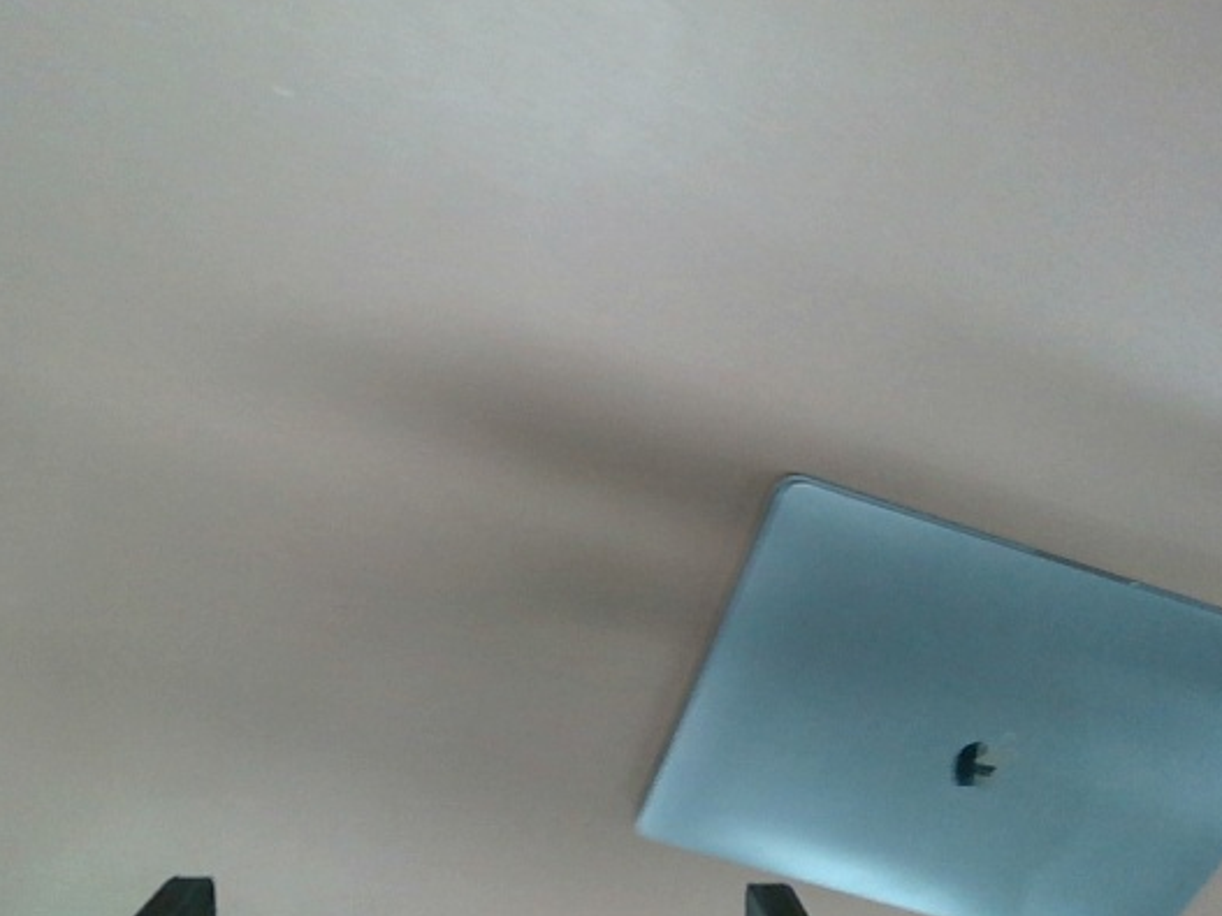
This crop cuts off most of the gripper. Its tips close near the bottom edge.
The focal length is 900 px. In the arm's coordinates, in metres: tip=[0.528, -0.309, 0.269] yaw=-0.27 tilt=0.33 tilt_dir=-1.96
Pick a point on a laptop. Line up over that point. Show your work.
Laptop: pixel (947, 722)
Where the gripper would land: (539, 458)
Gap right in the picture ~ 0.203 m
Gap up in the picture ~ -0.137 m
Picture right, in the arm's axes = (cos(yaw), sin(yaw)) = (cos(-0.27), sin(-0.27)) = (0.964, -0.267)
Picture up, in the arm's axes = (-sin(yaw), cos(yaw)) = (0.267, 0.964)
Move = gap right * picture right + gap up * picture up = 0.203 * (0.964, -0.267) + (-0.137) * (0.267, 0.964) = (0.159, -0.186) m
New position = tip + move = (0.528, -0.309) + (0.159, -0.186) = (0.687, -0.495) m
Length of the move = sqrt(0.159**2 + (-0.186)**2) = 0.245 m
Lined up before moving (within 0.02 m)? 0.245 >= 0.02, so no
